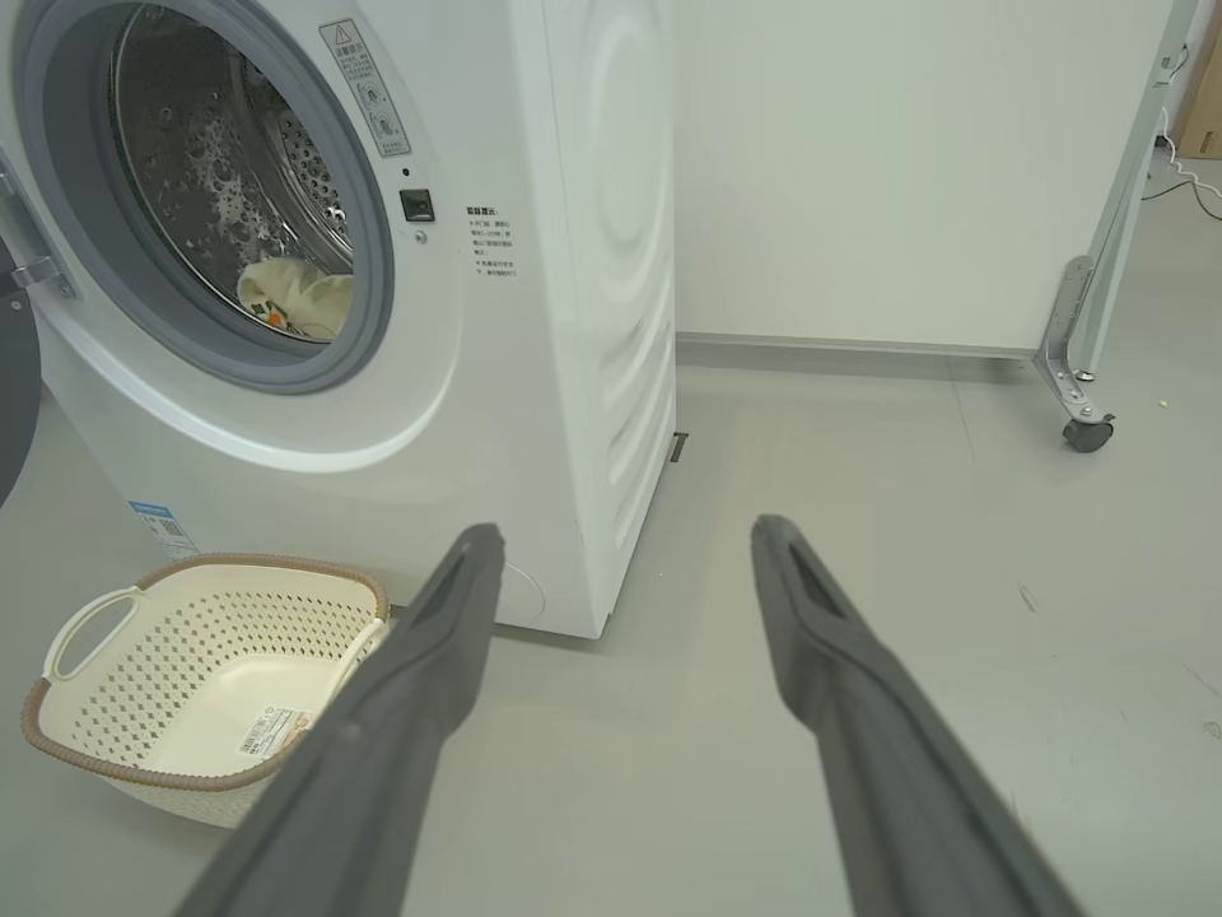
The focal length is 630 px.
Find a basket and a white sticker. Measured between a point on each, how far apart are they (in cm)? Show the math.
Basket: at (187, 704), depth ≈ 67.4 cm
White sticker: at (278, 715), depth ≈ 66.1 cm
Difference across the image ≈ 10.8 cm
Depth difference = 67.4 - 66.1 = 1.3 cm
Straight-line distance = sqrt(difference across the image^2 + depth difference^2) = sqrt(10.8^2 + 1.3^2) = 10.9 cm
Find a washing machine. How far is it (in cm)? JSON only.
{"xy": [306, 205], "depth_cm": 74.6}
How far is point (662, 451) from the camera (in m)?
0.922
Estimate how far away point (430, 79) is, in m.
0.375
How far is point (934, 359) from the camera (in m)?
1.192
